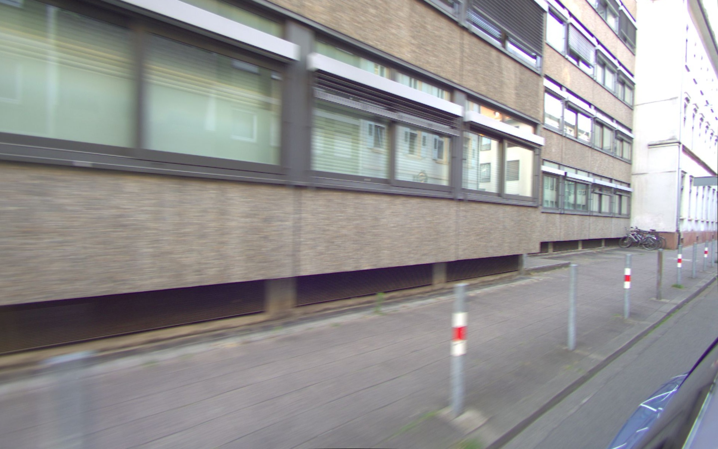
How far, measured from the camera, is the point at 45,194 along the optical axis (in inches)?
118

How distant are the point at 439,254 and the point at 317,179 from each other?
281 centimetres

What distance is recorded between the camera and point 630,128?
2210 centimetres

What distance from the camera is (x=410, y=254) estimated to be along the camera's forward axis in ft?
19.4

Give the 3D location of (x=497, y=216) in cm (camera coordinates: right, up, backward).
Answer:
(298, 8, -773)

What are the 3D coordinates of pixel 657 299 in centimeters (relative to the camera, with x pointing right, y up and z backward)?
(578, -145, -706)

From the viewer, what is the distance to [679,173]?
2036 centimetres

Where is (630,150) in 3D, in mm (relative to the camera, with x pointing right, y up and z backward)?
(16399, 3993, -22029)

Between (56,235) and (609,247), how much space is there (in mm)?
21879

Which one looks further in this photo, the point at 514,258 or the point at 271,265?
the point at 514,258

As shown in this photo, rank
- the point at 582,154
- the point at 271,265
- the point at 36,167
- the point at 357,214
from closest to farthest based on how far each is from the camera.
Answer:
the point at 36,167
the point at 271,265
the point at 357,214
the point at 582,154

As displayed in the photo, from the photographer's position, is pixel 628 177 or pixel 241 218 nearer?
pixel 241 218

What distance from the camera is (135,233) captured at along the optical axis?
3.44 metres

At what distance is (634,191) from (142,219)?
2576 cm

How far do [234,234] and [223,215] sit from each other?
233mm

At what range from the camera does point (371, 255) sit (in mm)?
5399

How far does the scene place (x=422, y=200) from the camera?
607 centimetres

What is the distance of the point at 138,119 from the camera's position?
11.2 ft

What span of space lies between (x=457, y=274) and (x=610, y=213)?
1586 centimetres

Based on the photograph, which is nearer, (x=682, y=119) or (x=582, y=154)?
(x=582, y=154)

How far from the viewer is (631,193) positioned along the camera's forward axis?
21.4 m

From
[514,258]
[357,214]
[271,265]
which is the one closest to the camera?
[271,265]

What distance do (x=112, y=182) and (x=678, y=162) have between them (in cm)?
2641
